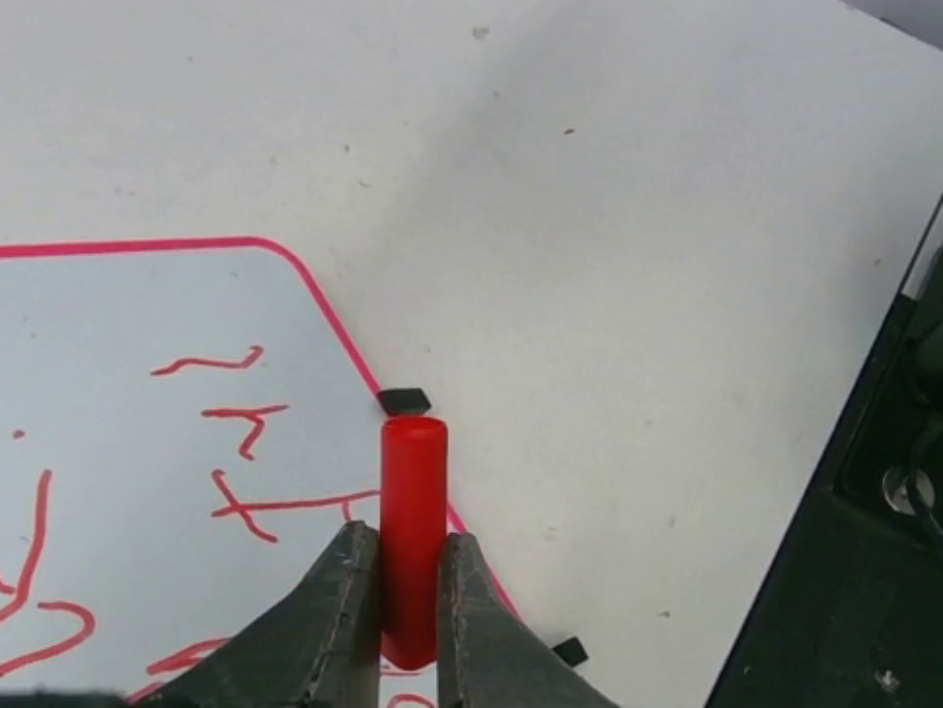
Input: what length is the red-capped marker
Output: About 0.042 metres
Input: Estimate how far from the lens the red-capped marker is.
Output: About 0.128 metres
